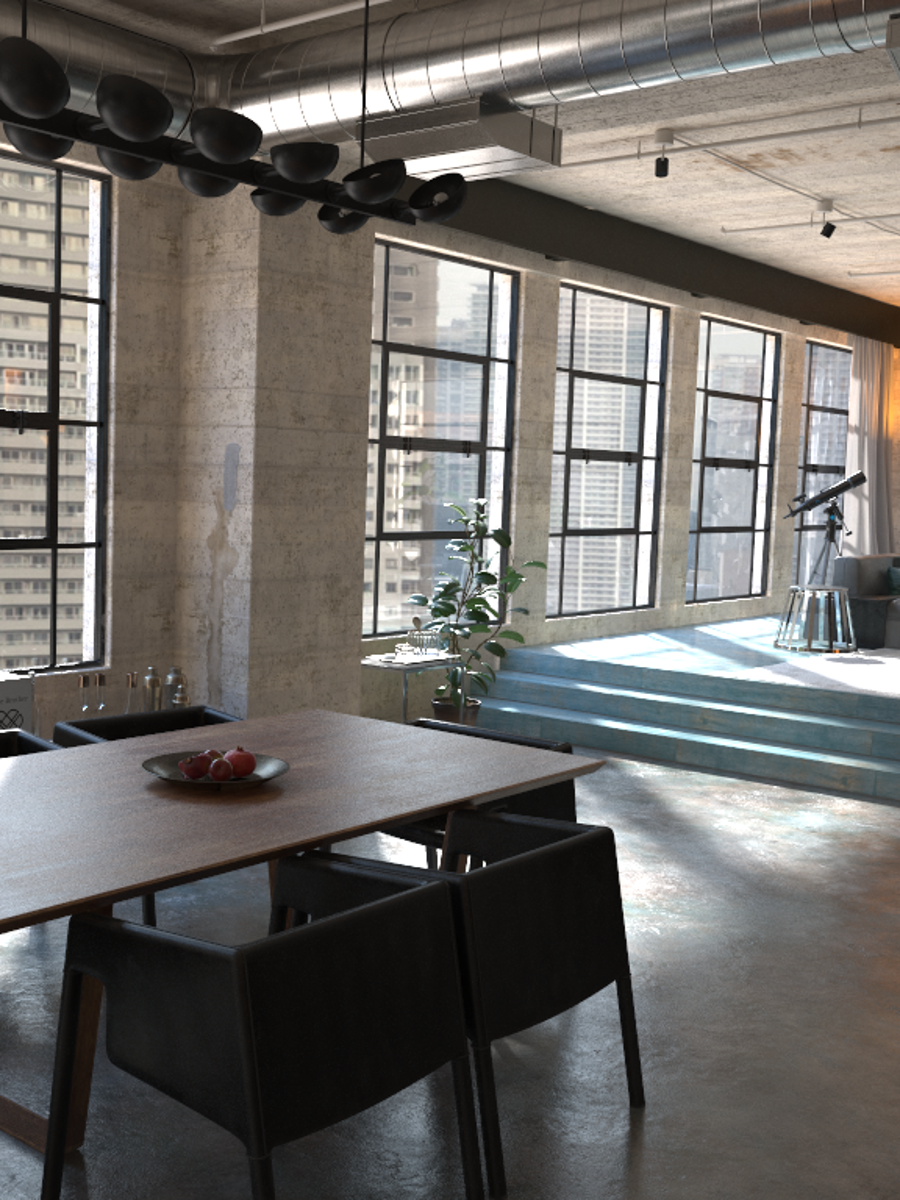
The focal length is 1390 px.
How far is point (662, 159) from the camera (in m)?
7.799
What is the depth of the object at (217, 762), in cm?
409.2
